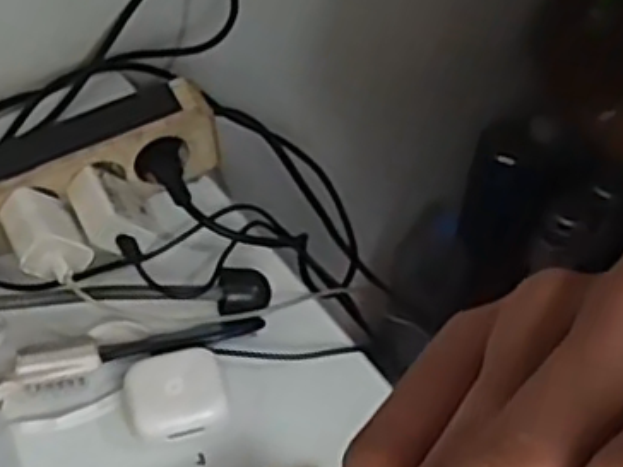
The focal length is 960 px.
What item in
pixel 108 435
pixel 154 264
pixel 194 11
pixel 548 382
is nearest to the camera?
pixel 548 382

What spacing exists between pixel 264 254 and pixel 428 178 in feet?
2.274

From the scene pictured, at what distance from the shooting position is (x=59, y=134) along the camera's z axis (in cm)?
61.9

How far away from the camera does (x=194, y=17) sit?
2.463 ft

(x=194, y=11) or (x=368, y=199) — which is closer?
(x=194, y=11)

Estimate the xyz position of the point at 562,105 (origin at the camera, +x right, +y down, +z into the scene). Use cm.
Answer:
(30.2, -15.5, 118.1)

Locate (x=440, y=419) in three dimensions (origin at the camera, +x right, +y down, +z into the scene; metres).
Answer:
(0.025, 0.036, 0.185)

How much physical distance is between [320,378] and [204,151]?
17.4cm

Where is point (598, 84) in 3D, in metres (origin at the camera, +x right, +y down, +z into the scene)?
(0.338, -0.176, 1.156)

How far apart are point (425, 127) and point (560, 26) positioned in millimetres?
213

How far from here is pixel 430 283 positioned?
3.918ft

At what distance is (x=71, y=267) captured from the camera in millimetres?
567

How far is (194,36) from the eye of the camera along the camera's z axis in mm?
762

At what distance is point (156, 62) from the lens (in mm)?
724

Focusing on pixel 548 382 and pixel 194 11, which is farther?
pixel 194 11

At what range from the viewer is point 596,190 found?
1.202m

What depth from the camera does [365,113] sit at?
4.049 ft

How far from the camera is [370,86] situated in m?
1.223

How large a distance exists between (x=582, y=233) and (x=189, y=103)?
0.695 m

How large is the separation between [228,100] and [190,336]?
0.686 metres

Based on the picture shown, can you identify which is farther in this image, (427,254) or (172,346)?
(427,254)

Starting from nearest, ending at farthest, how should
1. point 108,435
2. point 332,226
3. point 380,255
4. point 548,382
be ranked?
point 548,382, point 108,435, point 332,226, point 380,255

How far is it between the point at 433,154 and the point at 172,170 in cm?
69.6
